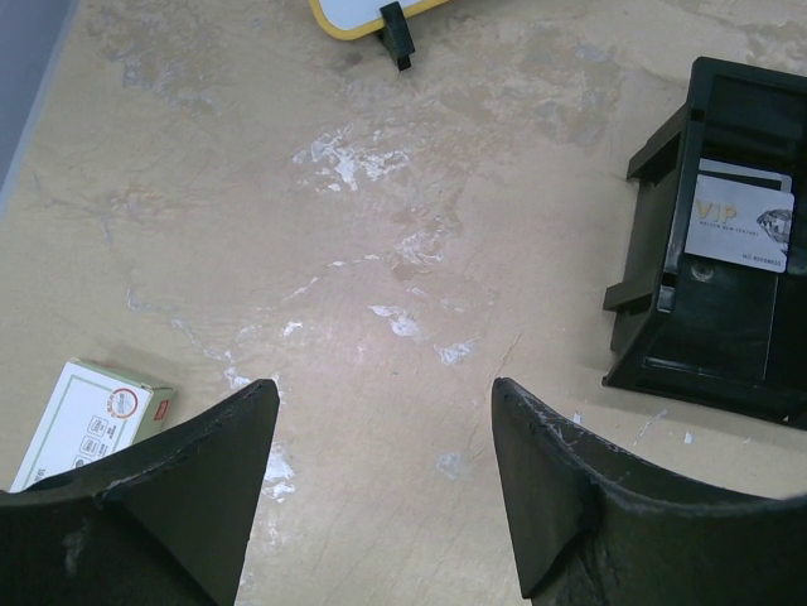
How far apart sideways are the gripper tips and the pale grey card marked VIP at <740, 221>, and in what direction?
[1] right 22.4 centimeters
[2] left 22.4 centimeters
Answer:
1
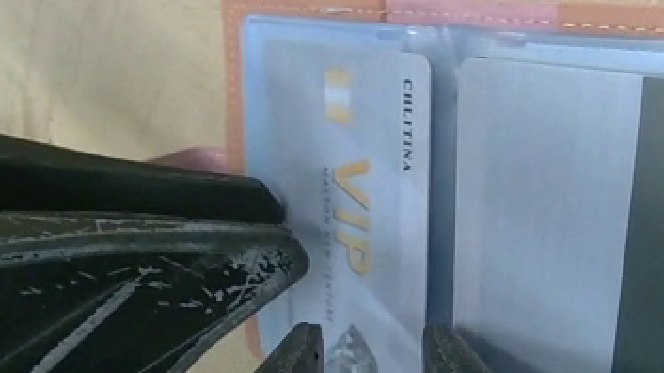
How far apart sideways are the gripper tips and the thin credit card at <614, 187>, and in what direction?
[1] right 3.8 centimeters
[2] left 3.8 centimeters
Answer:
1
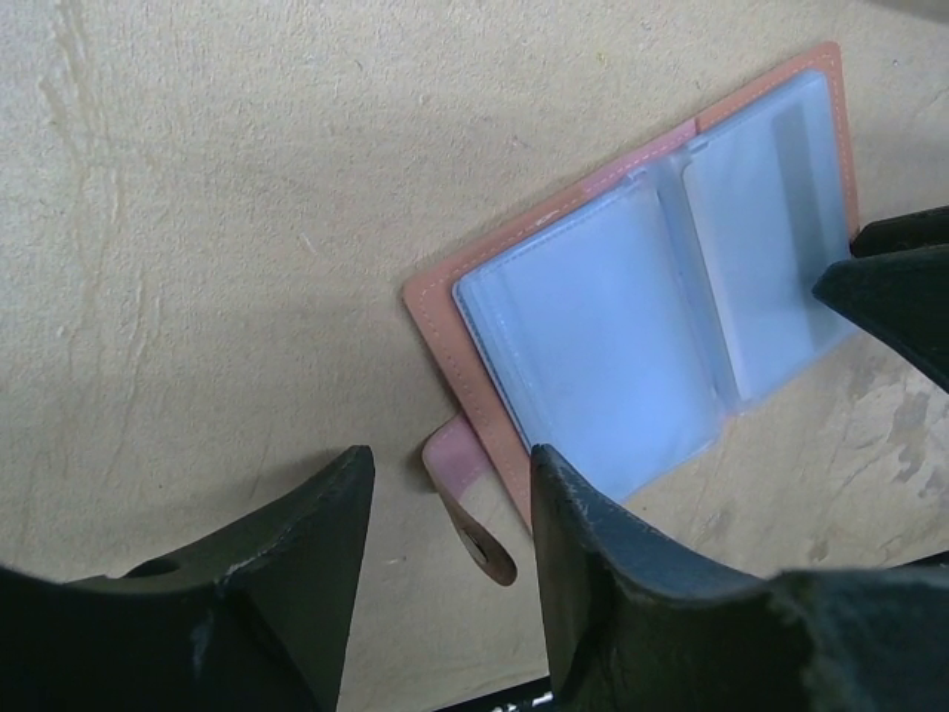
How far apart sideways are the gripper tips and the card holder at <657, 310>, and in what direction?
[1] right 6.3 centimeters
[2] left 6.3 centimeters
Answer:
1
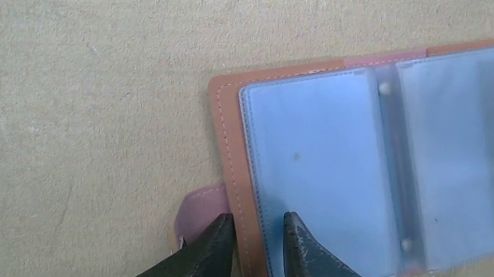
How far apart sideways are the gripper tips and the card holder at <399, 159>, and in what direction?
[1] right 6.1 centimeters
[2] left 6.1 centimeters
Answer:
1
